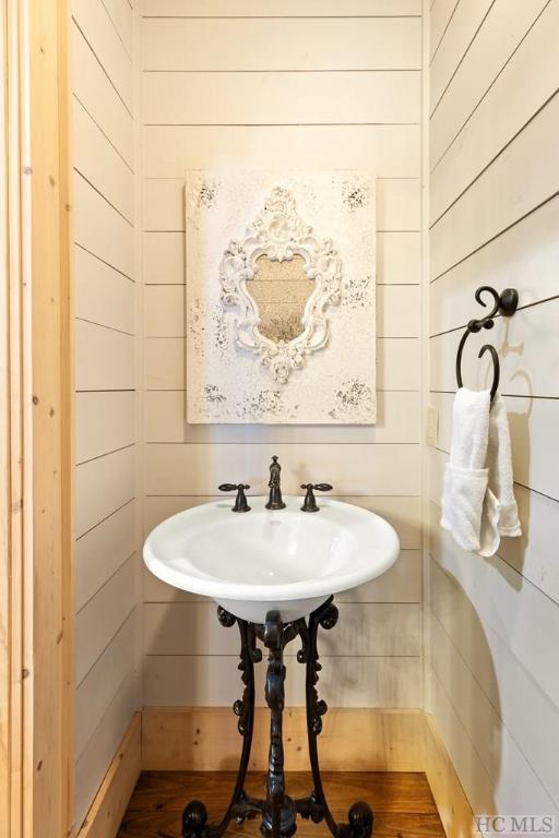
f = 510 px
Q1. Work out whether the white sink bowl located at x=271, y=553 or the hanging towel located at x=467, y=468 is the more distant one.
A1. The white sink bowl.

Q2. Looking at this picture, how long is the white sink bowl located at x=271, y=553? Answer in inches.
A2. About 27.5 in.

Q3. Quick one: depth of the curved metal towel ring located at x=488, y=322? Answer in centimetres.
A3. About 115.1 cm.

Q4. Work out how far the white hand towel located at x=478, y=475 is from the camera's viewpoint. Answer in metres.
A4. About 1.079 m.

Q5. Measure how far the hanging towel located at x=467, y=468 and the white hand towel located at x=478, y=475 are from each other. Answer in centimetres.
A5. About 2.9 cm.

